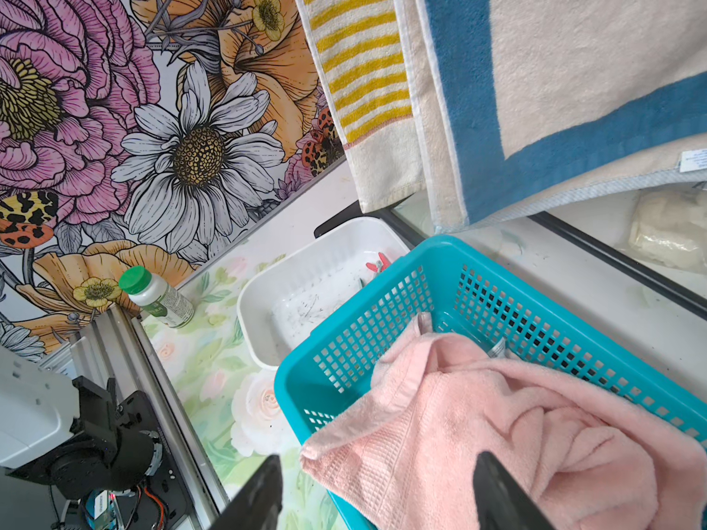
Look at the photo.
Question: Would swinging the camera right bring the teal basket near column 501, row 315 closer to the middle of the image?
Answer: yes

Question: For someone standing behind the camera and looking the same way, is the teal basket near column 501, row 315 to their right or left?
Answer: right

